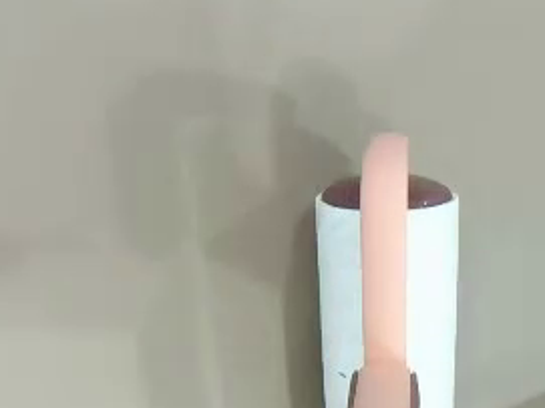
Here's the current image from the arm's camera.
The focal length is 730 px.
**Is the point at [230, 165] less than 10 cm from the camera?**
No.

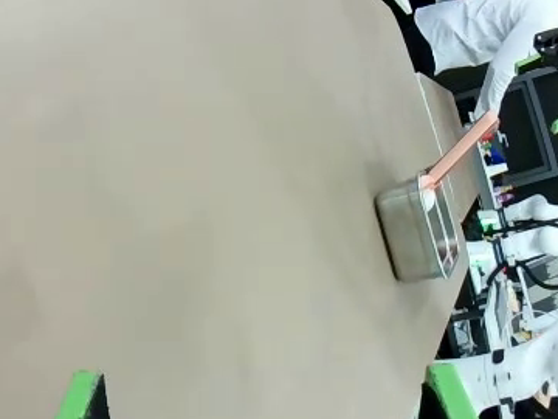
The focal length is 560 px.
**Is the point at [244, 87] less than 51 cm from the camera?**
Yes.

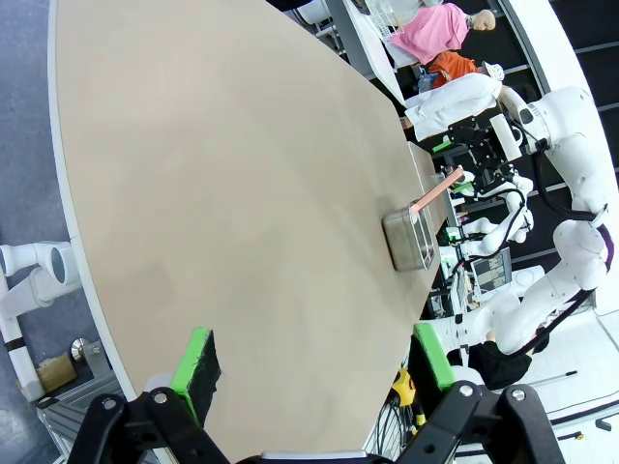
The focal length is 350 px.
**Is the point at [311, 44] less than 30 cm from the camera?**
No.

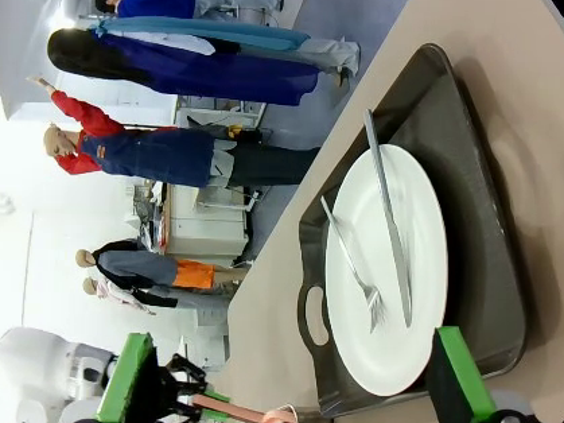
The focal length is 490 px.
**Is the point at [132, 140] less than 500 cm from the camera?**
Yes.

